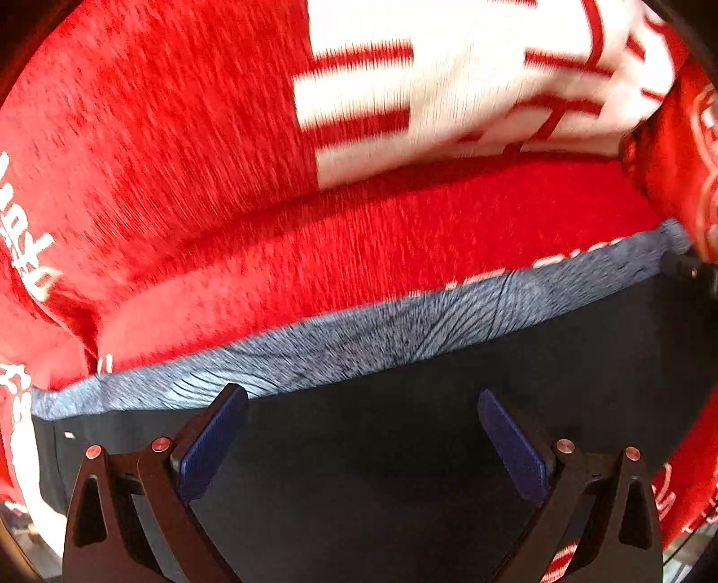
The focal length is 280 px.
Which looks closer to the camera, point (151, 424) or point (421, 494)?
point (421, 494)

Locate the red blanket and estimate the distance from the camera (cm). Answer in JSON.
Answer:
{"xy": [178, 156], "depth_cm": 8.7}

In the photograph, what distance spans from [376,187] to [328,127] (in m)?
0.076

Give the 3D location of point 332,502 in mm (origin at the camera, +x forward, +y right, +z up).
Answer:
(108, -14, -94)

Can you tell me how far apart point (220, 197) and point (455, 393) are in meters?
0.146

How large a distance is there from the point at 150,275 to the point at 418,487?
231 mm

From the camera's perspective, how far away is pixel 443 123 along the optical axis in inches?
4.31

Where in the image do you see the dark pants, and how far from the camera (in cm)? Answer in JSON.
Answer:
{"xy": [382, 471], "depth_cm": 11.1}

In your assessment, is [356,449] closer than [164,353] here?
Yes

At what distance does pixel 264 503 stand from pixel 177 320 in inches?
5.43

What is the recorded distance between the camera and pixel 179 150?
8.4 centimetres

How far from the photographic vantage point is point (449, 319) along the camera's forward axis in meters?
0.125

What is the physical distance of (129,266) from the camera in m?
0.136

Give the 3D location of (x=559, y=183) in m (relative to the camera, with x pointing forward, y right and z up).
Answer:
(0.162, 0.157, 0.097)

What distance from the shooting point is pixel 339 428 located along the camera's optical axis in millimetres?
121

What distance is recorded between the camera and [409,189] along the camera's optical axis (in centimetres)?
17.0

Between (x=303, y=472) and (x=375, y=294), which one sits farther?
(x=375, y=294)

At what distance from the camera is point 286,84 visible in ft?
0.258

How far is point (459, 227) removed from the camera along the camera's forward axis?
160 mm
